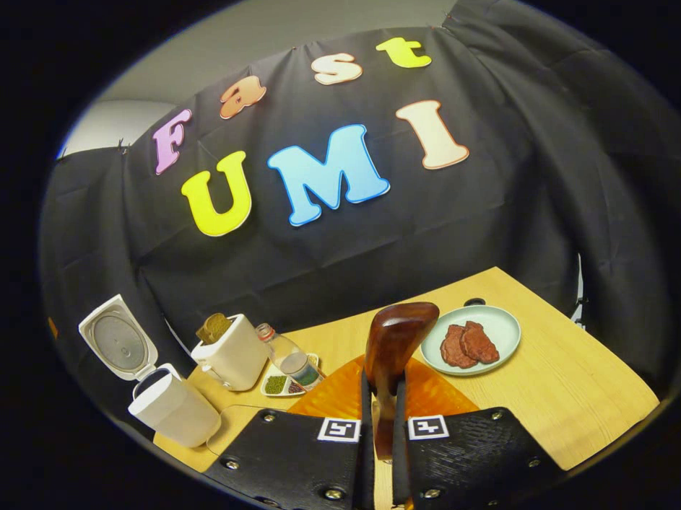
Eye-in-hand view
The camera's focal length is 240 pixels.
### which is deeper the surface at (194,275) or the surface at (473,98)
The surface at (194,275).

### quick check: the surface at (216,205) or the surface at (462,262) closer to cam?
The surface at (462,262).

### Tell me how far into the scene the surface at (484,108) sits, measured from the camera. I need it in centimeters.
Roughly 51.4 cm.

